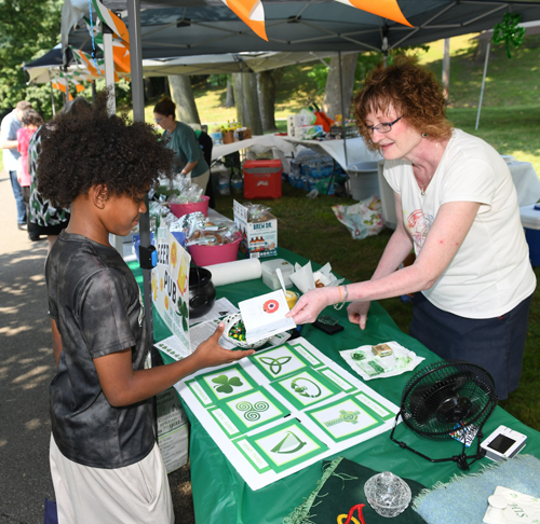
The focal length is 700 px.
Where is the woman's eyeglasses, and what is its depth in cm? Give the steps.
Position in the image: (382, 126)
Edges: (368, 129), (402, 118)
Apparent span = sqrt((402 - 368)^2 + (129 - 118)^2) = 36 px
Real span: about 11.0 cm
Distance = focal length * real span / apparent span = 700 * 11.0 / 36 = 213.9 cm
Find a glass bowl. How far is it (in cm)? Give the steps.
Position in the image: (388, 494)
Edges: (368, 480), (406, 508)
Apparent span = sqrt((406 - 368)^2 + (508 - 480)^2) = 47 px
Real span: about 11.5 cm
Distance = focal length * real span / apparent span = 700 * 11.5 / 47 = 171.3 cm
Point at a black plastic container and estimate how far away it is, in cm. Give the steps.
Position in the image: (200, 292)
Edges: (200, 316), (201, 267)
Apparent span = sqrt((201 - 200)^2 + (316 - 267)^2) = 49 px
Real span: about 17.6 cm
Distance = focal length * real span / apparent span = 700 * 17.6 / 49 = 251.4 cm
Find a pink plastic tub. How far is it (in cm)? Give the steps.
Position in the image: (215, 253)
Edges: (191, 256), (237, 250)
Apparent span = sqrt((237 - 191)^2 + (256 - 250)^2) = 46 px
Real span: about 19.7 cm
Distance = focal length * real span / apparent span = 700 * 19.7 / 46 = 299.8 cm
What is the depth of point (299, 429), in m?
1.95
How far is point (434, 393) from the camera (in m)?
1.82
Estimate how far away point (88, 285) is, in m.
1.74
